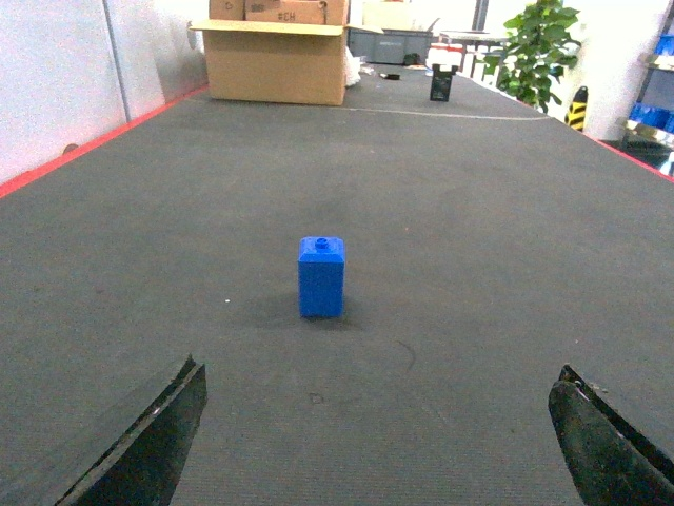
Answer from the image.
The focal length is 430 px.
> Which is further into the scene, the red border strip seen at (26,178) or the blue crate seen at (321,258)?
the red border strip
